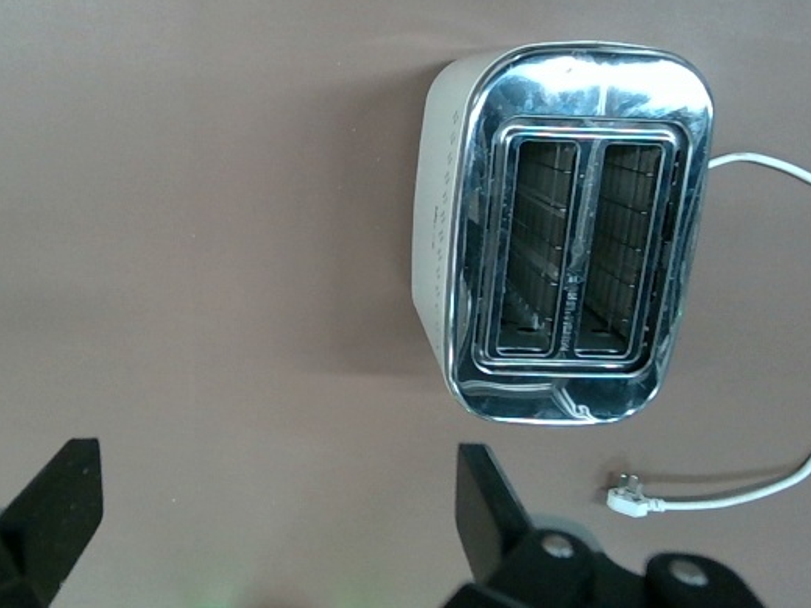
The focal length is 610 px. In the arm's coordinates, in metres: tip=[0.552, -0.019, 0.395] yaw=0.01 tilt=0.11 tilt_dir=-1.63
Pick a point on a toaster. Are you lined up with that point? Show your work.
Toaster: pixel (570, 234)
Where the gripper would land: (310, 205)
Offset right in the image: about 0.168 m
Offset up in the image: about 0.009 m (as if seen from straight overhead; perspective puts the point's pixel below the landing spot)
Image right, in the arm's axes = (cos(yaw), sin(yaw)) = (cos(0.01), sin(0.01)) = (1.000, 0.010)
Image up, in the arm's axes = (-sin(yaw), cos(yaw)) = (-0.010, 1.000)
Move = offset right * image right + offset up * image up = 0.168 * (1.000, 0.010) + 0.009 * (-0.010, 1.000) = (0.168, 0.011) m
Target = tip + move = (0.552, -0.019) + (0.168, 0.011) = (0.720, -0.008) m
Length of the move = sqrt(0.168^2 + 0.011^2) = 0.168 m
Lined up (within 0.02 m)? 0.168 >= 0.02, so no
